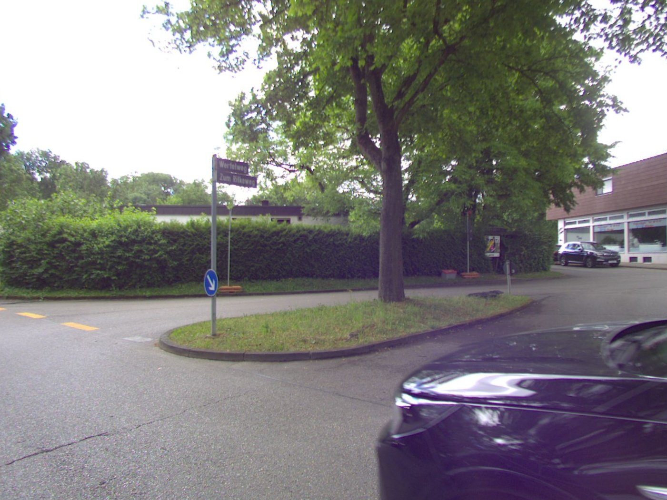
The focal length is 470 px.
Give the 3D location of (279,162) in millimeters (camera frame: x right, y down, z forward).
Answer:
(-3021, -4773, 26549)

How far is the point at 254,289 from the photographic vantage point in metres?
18.1

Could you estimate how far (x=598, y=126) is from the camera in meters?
10.8

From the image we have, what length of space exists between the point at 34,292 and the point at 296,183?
55.2 ft

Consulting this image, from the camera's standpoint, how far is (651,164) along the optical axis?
3118cm

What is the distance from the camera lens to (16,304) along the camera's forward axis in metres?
15.5

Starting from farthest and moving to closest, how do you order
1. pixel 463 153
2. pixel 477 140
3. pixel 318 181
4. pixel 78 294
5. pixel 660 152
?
pixel 660 152
pixel 318 181
pixel 78 294
pixel 463 153
pixel 477 140

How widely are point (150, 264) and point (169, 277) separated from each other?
81 centimetres

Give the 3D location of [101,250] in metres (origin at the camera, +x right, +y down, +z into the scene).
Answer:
(-8.16, -0.01, 16.69)

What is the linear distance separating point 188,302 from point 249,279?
404cm

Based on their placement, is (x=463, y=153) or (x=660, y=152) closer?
(x=463, y=153)

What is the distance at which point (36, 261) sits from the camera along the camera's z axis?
17.3 metres

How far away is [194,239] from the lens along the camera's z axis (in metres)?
18.0

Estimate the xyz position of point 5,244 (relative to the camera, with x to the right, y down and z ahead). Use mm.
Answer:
(-12154, -199, 17660)

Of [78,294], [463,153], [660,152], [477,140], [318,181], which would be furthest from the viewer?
[660,152]

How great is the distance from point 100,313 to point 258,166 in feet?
48.3

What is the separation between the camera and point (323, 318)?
8990 millimetres

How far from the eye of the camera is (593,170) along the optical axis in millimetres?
27743

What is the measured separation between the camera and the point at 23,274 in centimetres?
1719

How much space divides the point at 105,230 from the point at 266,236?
19.1 feet

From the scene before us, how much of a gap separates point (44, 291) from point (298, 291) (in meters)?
9.09

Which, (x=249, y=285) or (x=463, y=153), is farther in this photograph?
(x=249, y=285)

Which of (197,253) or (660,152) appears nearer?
(197,253)
